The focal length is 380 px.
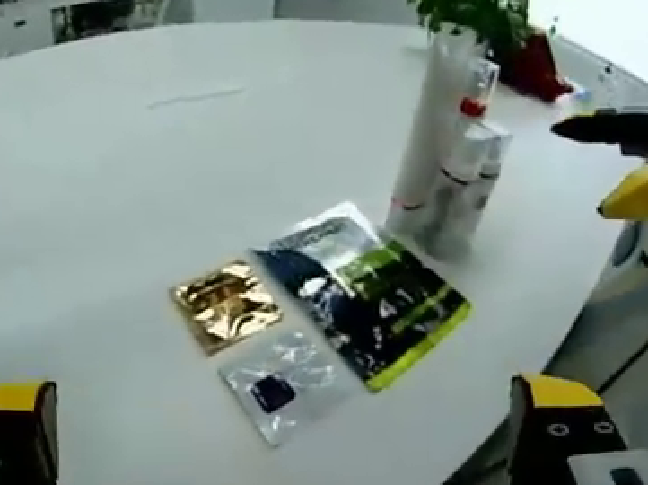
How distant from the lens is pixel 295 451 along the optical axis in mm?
199

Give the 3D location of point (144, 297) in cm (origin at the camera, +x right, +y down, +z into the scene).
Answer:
(-13.2, 4.3, 25.9)

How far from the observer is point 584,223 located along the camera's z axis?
17.37 inches

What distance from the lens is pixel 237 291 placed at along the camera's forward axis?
28.0 centimetres

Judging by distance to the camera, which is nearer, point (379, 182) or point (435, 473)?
point (435, 473)

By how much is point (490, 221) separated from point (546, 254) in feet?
0.252

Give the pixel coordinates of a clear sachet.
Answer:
[280,385]

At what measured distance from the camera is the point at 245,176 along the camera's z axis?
39.3 cm

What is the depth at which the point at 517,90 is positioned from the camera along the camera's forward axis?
927 millimetres

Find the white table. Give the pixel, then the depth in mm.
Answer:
[56, 229], 288 mm

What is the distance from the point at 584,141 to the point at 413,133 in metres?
0.166

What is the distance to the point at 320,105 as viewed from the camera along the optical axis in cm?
57.2

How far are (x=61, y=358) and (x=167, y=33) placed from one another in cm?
95.4

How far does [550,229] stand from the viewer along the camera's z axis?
1.363 ft

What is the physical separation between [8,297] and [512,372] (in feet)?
1.309

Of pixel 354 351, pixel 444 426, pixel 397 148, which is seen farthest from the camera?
pixel 397 148

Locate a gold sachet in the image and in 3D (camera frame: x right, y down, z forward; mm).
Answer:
(225, 306), at (-71, 47, 268)

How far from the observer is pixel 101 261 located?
27.4 cm

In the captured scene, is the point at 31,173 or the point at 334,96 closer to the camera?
the point at 31,173

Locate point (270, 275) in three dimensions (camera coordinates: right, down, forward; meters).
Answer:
(-0.042, 0.026, 0.297)
